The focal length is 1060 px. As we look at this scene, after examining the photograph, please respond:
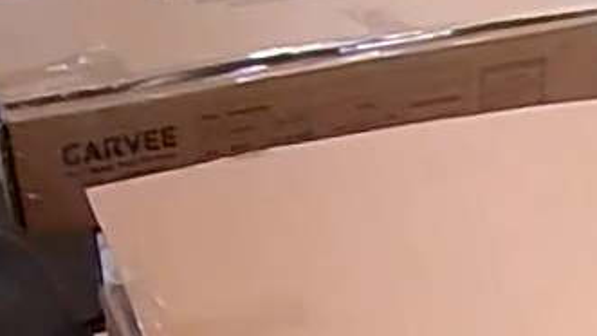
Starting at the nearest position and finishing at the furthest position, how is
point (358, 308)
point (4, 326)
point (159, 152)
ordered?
point (358, 308) → point (159, 152) → point (4, 326)

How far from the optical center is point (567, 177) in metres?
1.121

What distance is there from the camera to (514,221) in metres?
1.128

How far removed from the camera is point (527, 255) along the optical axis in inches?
44.73

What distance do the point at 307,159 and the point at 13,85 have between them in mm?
371

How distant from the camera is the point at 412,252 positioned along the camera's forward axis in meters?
1.123

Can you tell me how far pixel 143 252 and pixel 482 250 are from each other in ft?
1.220

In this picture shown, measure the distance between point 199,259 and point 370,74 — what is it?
386mm

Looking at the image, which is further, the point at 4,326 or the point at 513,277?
the point at 4,326

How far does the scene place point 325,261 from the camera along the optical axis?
1066 millimetres

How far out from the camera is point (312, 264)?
3.476 ft

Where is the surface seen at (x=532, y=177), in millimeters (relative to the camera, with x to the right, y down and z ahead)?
(251, 11, 1124)

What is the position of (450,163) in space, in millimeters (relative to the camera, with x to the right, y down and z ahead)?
(160, -5, 1114)

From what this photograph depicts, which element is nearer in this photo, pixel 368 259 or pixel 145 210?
pixel 145 210

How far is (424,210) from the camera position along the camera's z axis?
111.6 cm

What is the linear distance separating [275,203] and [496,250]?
25.4 cm

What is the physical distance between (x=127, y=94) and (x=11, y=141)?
0.436 ft

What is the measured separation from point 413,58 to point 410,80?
0.091 ft

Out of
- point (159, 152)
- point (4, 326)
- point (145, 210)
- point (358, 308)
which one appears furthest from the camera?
point (4, 326)

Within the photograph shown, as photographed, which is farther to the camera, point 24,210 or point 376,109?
point 376,109

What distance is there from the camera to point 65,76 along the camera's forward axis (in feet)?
3.948

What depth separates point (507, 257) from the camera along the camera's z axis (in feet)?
3.704

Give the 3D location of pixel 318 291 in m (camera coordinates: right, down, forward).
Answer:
(0.020, 0.124, 1.060)
